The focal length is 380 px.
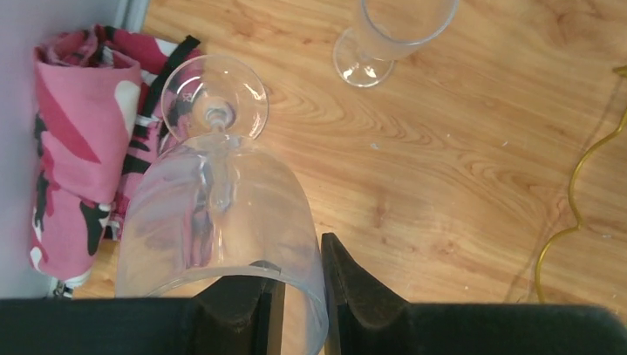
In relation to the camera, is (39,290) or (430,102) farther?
(39,290)

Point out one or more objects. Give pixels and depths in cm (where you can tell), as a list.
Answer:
- clear wine glass [216,212]
- pink patterned cloth [81,151]: 34.1 cm

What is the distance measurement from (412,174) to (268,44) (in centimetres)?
21.5

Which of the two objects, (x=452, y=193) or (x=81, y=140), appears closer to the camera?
(x=81, y=140)

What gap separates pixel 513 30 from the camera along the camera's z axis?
0.41 metres

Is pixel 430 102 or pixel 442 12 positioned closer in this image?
pixel 442 12

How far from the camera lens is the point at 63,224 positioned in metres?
0.38

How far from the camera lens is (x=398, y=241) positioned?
1.452 feet

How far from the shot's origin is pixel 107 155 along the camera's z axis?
0.35 m

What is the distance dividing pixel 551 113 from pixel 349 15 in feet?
0.81

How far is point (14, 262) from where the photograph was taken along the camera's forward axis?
1.375 ft

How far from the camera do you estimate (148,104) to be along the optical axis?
15.06 inches

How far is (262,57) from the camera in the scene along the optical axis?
416 millimetres

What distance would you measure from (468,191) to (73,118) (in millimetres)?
409

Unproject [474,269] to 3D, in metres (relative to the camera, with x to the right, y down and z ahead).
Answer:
(0.191, 0.110, 0.446)

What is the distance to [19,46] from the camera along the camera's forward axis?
329mm

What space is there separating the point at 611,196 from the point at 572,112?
0.11 meters

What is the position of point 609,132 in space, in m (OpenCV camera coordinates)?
(0.327, -0.050, 0.420)
